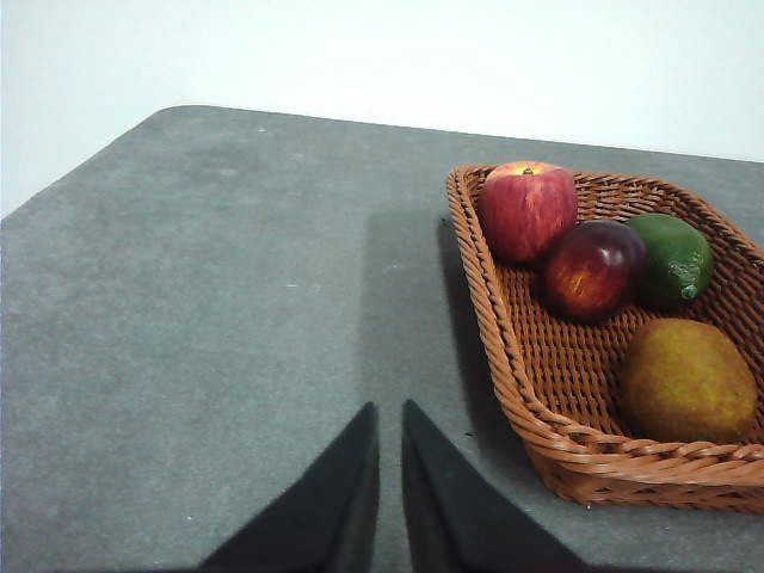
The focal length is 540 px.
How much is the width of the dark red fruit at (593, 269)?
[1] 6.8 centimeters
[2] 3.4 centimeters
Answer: 1
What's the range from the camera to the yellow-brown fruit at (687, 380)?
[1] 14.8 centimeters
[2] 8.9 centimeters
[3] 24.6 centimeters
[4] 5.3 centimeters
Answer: 3
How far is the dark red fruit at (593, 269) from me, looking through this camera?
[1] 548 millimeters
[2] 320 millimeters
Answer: 2
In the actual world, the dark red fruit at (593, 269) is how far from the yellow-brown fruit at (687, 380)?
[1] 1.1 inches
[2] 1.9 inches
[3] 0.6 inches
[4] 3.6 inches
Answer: 4
